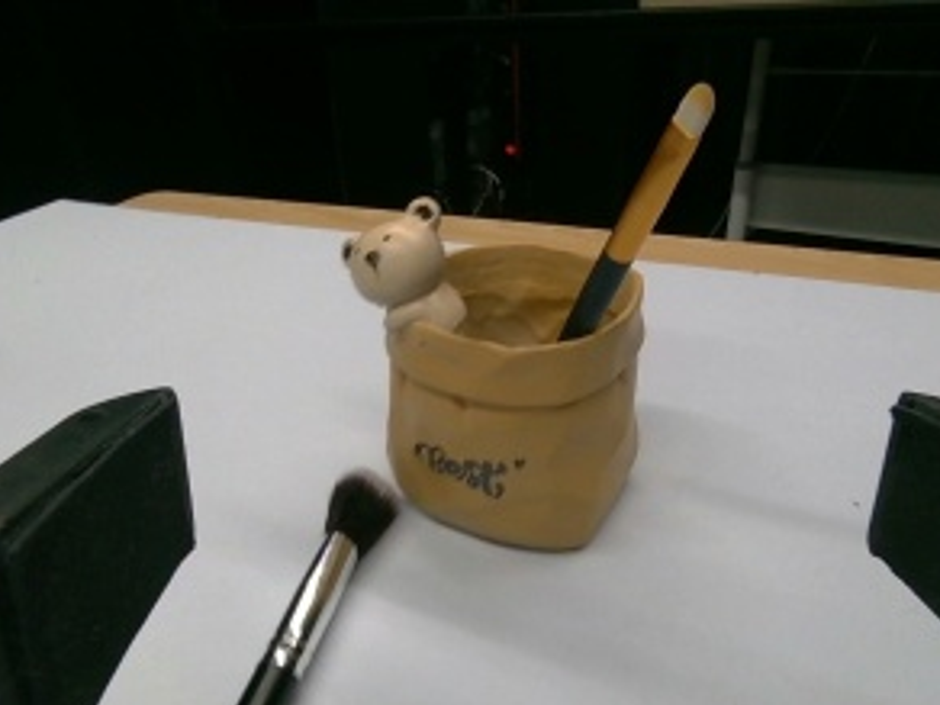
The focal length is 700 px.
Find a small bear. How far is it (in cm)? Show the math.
Pixel: (394, 255)
Edge pixels: (356, 284), (444, 261)
Span in the image = sqrt((444 - 356)**2 + (284 - 261)**2) = 91 px
Actual span ~ 2.5 cm
Distance from the camera = focal length * actual span / span in the image = 700 * 2.5 / 91 = 19.2 cm
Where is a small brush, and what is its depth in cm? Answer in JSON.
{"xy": [365, 507], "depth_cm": 22.9}
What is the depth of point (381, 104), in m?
1.52
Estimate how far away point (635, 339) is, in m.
0.20
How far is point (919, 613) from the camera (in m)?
0.19
